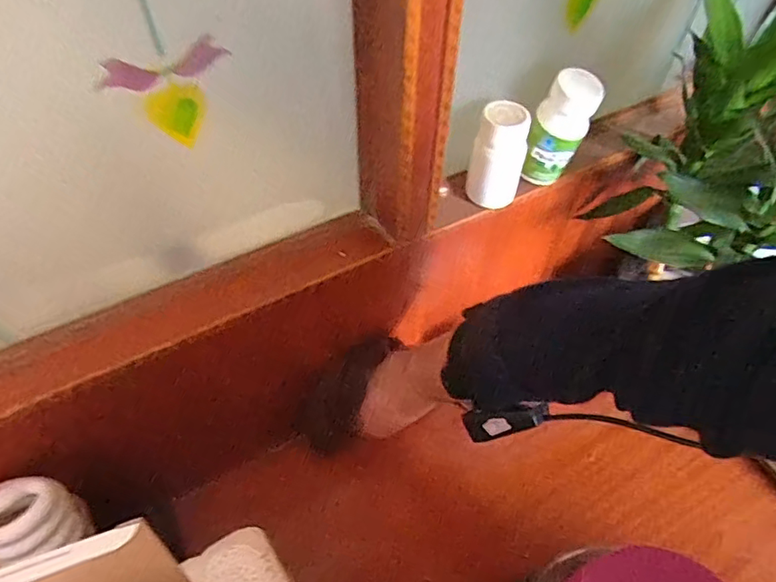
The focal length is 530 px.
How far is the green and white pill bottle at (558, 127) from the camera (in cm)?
44.3
